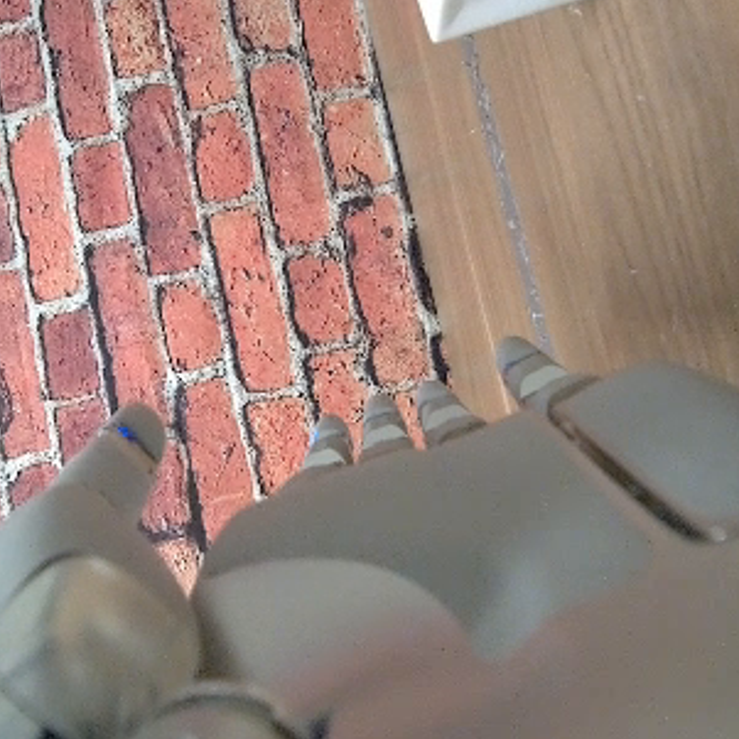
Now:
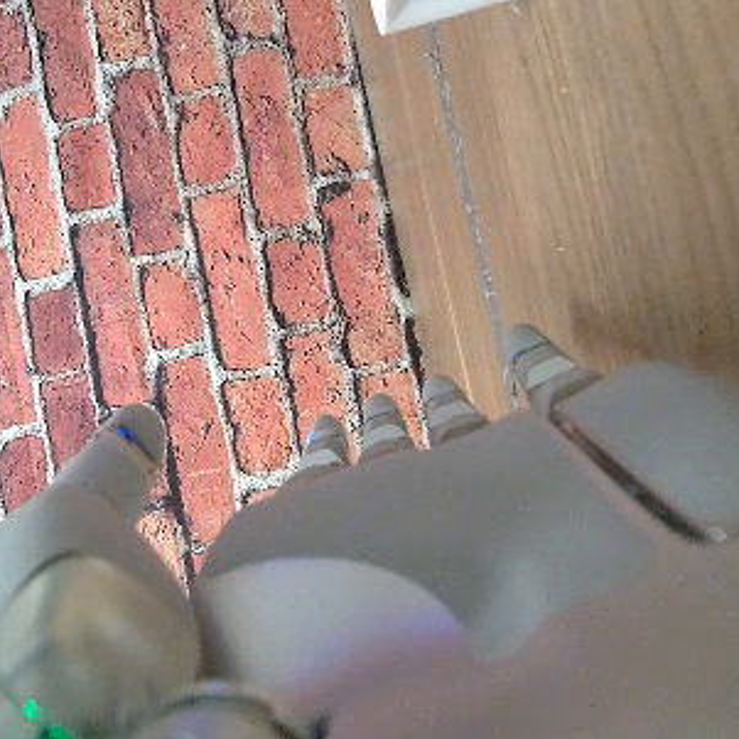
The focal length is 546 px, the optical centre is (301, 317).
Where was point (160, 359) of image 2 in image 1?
[179, 382]
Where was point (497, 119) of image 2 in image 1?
[550, 129]
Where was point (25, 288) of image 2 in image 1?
[39, 311]
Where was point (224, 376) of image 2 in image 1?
[246, 398]
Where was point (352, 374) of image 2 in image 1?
[377, 392]
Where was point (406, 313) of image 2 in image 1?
[432, 330]
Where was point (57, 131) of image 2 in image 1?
[70, 149]
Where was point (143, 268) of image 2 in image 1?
[161, 288]
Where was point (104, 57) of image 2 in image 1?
[118, 74]
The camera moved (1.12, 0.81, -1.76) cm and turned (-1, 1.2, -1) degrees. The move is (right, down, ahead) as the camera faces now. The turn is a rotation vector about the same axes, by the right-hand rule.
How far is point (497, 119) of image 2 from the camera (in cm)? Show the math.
Match in image 1: (550, 129)
Lens distortion: small, but non-square pixels can throw off triangulation
Estimated depth: about 23.8 cm
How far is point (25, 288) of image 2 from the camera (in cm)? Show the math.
Match in image 1: (39, 311)
Lens distortion: small
With the camera's turn undone = (39, 311) rotated by (1, -1.2, 1) degrees = (25, 297)
Disparity in y = 297 - 288 = 9 px, too small to triangulate
Estimated depth: about 60.0 cm
